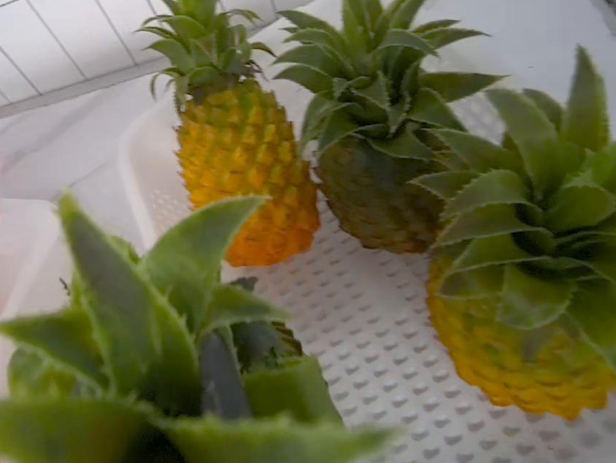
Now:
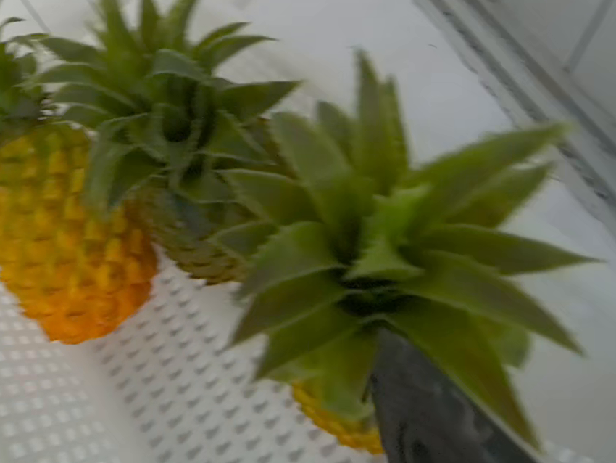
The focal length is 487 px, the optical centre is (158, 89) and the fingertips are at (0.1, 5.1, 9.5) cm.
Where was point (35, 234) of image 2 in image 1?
[231, 168]
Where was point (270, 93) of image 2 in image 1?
[470, 82]
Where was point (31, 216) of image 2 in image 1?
[230, 153]
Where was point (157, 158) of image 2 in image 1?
[366, 116]
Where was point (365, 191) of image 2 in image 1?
[571, 152]
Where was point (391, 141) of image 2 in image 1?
[599, 120]
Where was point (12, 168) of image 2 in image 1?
[220, 112]
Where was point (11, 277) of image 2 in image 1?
[202, 200]
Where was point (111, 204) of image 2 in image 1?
[316, 147]
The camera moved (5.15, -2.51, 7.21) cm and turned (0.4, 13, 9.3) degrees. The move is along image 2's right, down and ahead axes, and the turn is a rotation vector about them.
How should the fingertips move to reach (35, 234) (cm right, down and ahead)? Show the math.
Match in image 1: (231, 168)
Lens distortion: small
With the camera's turn undone = (231, 168) rotated by (-0.4, -13, -9.3) degrees = (132, 167)
Shift in x = 132 - 35 = 97 px
Pixels from centre = 132 - 158 = -26 px
Depth = (focal length * move right - pixels from centre * move ahead) / shift = (487 * 5.15 - (-26) * 7.21) / 97 = (2508.05 - (-187.46)) / 97 = 2695.51 / 97 = 27.8 cm
Right of the camera: about -7.0 cm
Down from the camera: about 7.7 cm
From the fingertips = (right, down, depth) - fingertips = (-7.0, 7.7, 27.8) - (0.1, 5.1, 9.5) = (-7.1, 2.6, 18.3) cm
Between the fingers? no
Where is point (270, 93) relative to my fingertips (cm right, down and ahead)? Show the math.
Match in image 1: (470, 82)
Lens distortion: small
With the camera's turn undone = (470, 82) rotated by (-0.4, -13, -9.3) degrees = (328, 49)
Shift in x = 328 - 270 = 58 px
Pixels from centre = 328 - 158 = 170 px
Depth = (focal length * move right - pixels from centre * move ahead) / shift = (487 * 5.15 - 170 * 7.21) / 58 = (2508.05 - 1225.7) / 58 = 1282.35 / 58 = 22.1 cm
Right of the camera = (x - centre x) * depth / focal length = (270 - 158) * 22.1 / 487 = 5.1 cm
Down from the camera = (y - centre y) * depth / focal length = (93 - 89) * 22.1 / 487 = 0.2 cm
From the fingertips = (right, down, depth) - fingertips = (5.1, 0.2, 22.1) - (0.1, 5.1, 9.5) = (5.0, -4.9, 12.6) cm
Between the fingers? no
